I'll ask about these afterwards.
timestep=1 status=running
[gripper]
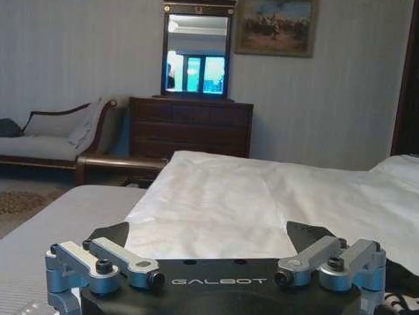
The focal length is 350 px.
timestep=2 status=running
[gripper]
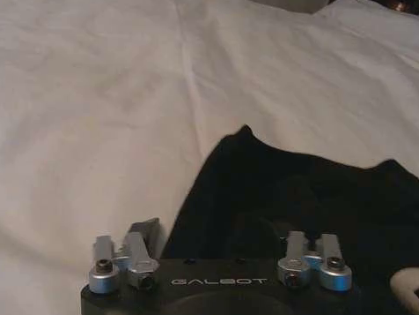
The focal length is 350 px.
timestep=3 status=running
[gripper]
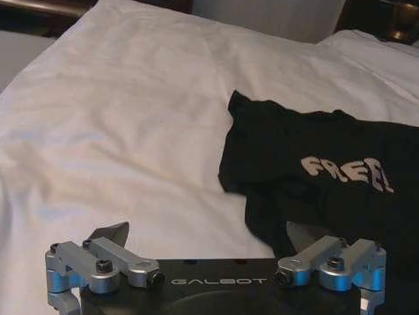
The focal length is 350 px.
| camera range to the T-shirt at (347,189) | 0.51 m |
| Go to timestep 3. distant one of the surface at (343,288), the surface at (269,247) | the surface at (269,247) |
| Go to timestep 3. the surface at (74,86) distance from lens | 0.59 m |
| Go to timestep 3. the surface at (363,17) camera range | 3.36 m |
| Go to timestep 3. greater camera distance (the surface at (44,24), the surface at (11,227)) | the surface at (44,24) |
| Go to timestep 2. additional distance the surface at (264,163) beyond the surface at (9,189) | 0.06 m |
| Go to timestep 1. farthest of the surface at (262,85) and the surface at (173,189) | the surface at (262,85) |
